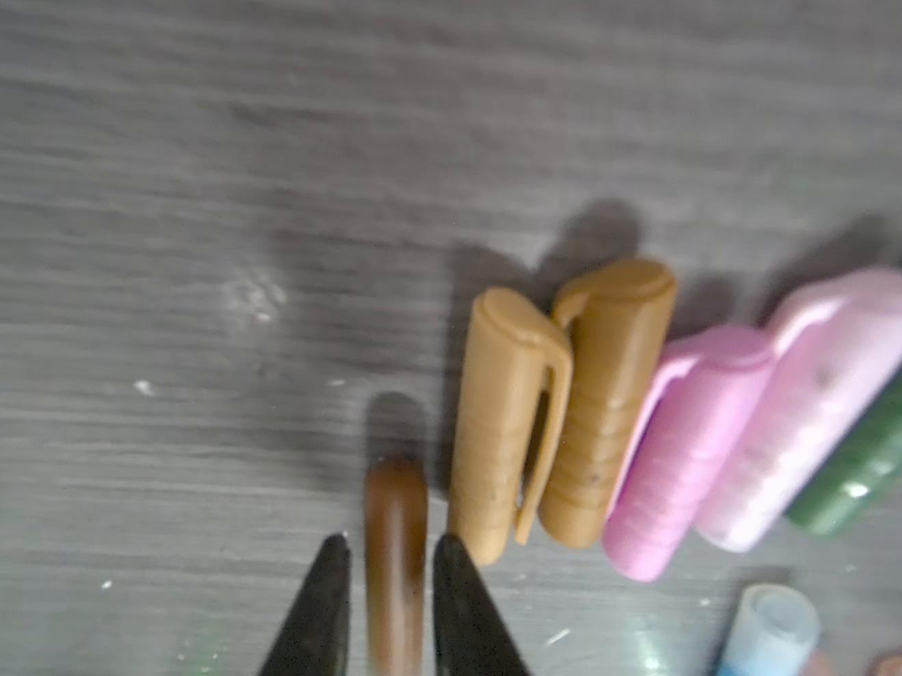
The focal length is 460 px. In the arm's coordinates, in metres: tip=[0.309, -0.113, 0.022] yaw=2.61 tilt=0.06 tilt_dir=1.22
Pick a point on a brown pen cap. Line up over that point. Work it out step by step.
Brown pen cap: pixel (519, 349)
Going straight down, the gripper lands at: (384, 565)
Offset right in the picture: about 0.019 m
Offset up in the picture: about 0.052 m
Picture right, in the arm's axes = (cos(yaw), sin(yaw)) = (cos(2.61), sin(2.61)) = (-0.862, 0.507)
Picture up, in the arm's axes = (-sin(yaw), cos(yaw)) = (-0.507, -0.862)
Move = offset right * picture right + offset up * picture up = 0.019 * (-0.862, 0.507) + 0.052 * (-0.507, -0.862) = (-0.043, -0.035) m
New position = tip + move = (0.309, -0.113) + (-0.043, -0.035) = (0.266, -0.148) m
Distance to move = sqrt((-0.043)^2 + (-0.035)^2) = 0.055 m
Lined up before the move (within 0.02 m)? 0.055 >= 0.02, so no
